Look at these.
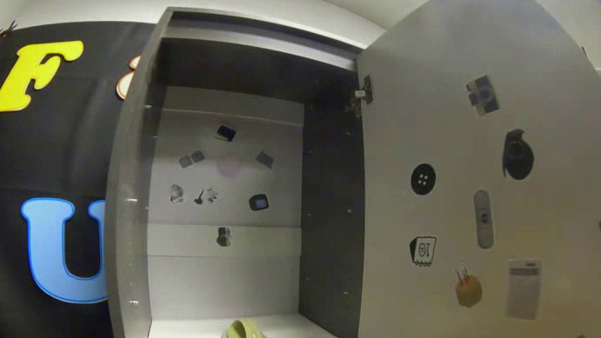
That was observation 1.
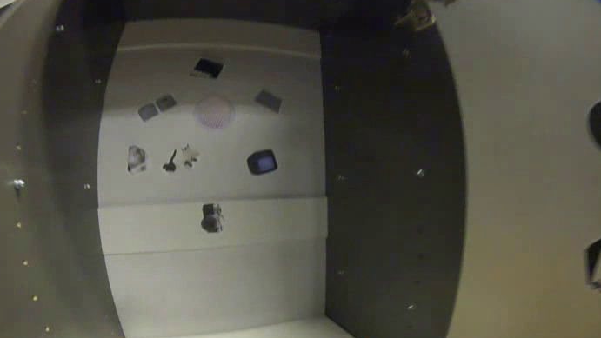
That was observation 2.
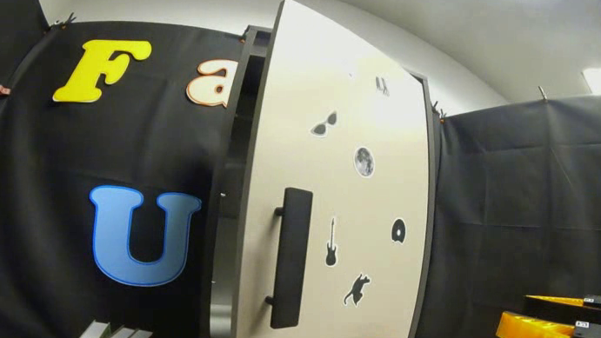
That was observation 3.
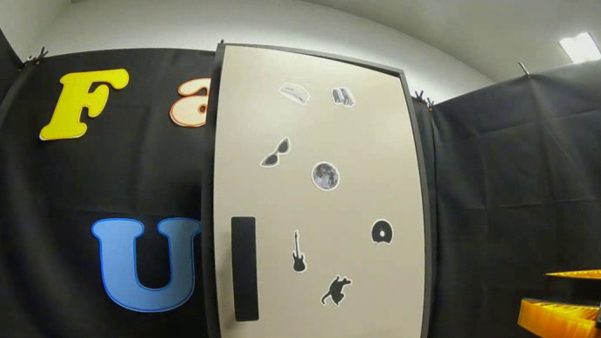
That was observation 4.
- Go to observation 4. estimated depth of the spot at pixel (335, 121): 47 cm
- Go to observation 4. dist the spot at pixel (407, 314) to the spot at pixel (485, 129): 113 cm
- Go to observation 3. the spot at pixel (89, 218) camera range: 62 cm
